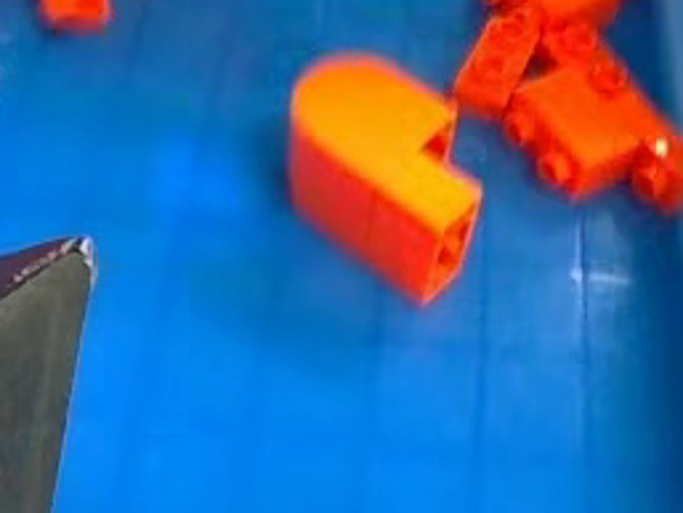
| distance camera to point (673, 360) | 0.236 metres |
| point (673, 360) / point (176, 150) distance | 0.127 metres |
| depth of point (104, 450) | 0.216 metres |
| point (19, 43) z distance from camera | 0.276 metres |
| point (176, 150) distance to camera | 0.260 metres |
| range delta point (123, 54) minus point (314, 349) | 0.045 metres |
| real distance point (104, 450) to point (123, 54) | 0.111 metres |
